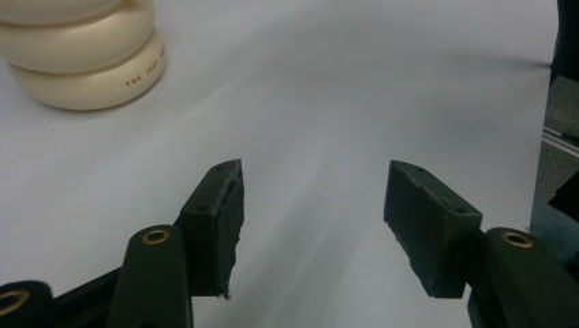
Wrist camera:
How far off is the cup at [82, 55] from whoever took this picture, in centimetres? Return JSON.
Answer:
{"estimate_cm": 17.6}
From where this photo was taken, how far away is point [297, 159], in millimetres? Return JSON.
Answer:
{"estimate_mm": 210}
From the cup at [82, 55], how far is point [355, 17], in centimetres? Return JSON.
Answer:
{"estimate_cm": 26.5}
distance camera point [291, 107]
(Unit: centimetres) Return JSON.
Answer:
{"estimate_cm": 23.8}
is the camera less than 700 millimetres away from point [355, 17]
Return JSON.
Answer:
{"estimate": true}
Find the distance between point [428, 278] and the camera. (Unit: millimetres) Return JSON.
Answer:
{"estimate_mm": 77}
